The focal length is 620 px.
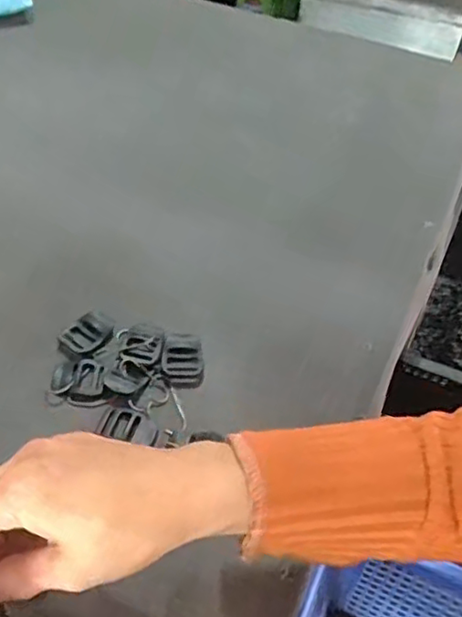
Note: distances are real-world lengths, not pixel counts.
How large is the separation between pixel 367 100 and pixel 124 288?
1.125 ft

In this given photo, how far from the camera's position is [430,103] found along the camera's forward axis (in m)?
0.674

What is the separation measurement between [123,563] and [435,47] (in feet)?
5.605

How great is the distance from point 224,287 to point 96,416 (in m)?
0.143

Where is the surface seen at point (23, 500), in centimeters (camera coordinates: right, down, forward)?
(-8.7, 8.0, 24.9)

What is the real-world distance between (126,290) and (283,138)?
0.278 meters

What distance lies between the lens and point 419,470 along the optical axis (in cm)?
28.8

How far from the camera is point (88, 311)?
1.532 ft

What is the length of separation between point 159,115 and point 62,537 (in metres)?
0.544

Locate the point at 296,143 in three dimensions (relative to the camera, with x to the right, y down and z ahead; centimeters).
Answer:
(6.5, -16.6, 66.1)

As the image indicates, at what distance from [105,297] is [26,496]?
24.0 centimetres

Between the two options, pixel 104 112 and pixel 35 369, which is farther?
pixel 104 112

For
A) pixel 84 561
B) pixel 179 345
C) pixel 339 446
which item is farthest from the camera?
pixel 179 345

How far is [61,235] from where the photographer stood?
49.3 cm

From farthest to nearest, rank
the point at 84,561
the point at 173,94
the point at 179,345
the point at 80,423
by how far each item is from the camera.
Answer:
1. the point at 173,94
2. the point at 179,345
3. the point at 80,423
4. the point at 84,561

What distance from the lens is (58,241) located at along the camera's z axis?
19.40 inches

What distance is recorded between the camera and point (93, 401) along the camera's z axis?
41.8 centimetres

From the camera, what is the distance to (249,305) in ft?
1.568

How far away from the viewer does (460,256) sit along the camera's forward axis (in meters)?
0.832

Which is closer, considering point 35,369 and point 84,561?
point 84,561

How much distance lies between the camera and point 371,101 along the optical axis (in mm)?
660

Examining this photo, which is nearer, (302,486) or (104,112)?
(302,486)

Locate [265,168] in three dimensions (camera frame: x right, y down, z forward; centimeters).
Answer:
(3.3, -14.2, 66.3)
